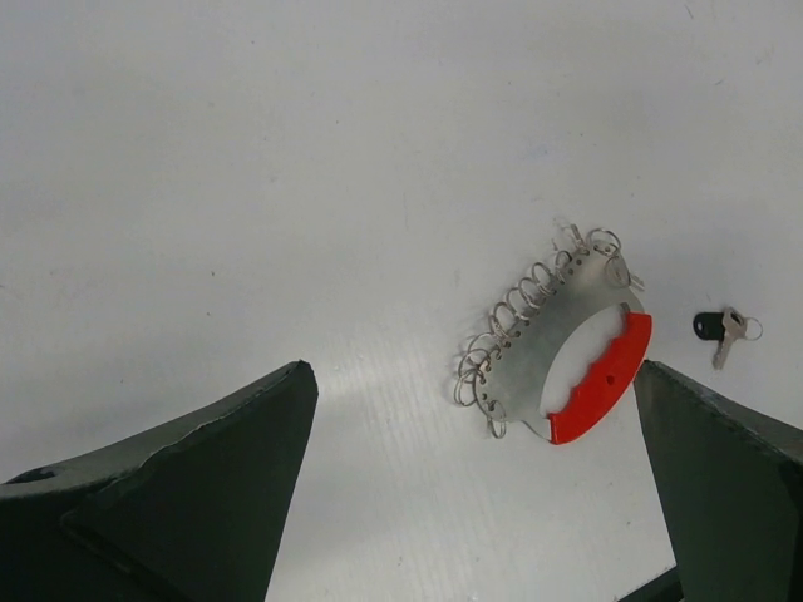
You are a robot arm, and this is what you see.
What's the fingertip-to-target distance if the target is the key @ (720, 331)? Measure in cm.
33.2 cm.
